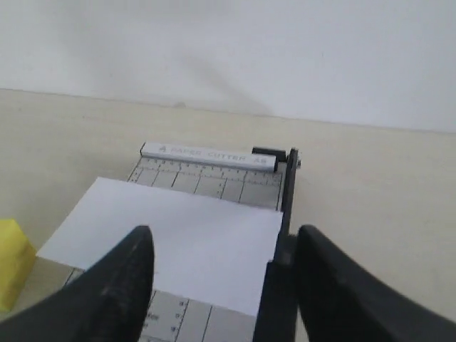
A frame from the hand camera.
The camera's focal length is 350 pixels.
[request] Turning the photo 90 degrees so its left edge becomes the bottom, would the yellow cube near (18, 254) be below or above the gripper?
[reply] below
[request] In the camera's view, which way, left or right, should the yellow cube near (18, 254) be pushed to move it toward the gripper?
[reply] right
